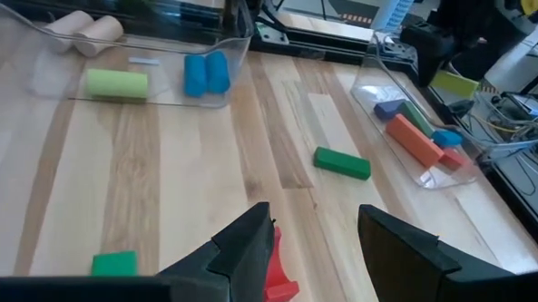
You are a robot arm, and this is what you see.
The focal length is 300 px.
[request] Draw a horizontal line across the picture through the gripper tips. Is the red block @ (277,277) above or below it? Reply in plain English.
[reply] In the picture, the red block @ (277,277) is below the gripper tips.
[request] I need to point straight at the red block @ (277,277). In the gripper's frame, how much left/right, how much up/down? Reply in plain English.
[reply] The sideways and vertical offset from the gripper's axis to the red block @ (277,277) is 2.1 cm to the left and 12.8 cm down.
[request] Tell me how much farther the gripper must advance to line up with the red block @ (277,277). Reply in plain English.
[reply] The along-axis distance from the fingertips to the red block @ (277,277) works out to 11.1 cm.
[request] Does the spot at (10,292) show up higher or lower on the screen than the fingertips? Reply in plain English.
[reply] In the 2D image, the spot at (10,292) appears lower than the fingertips.
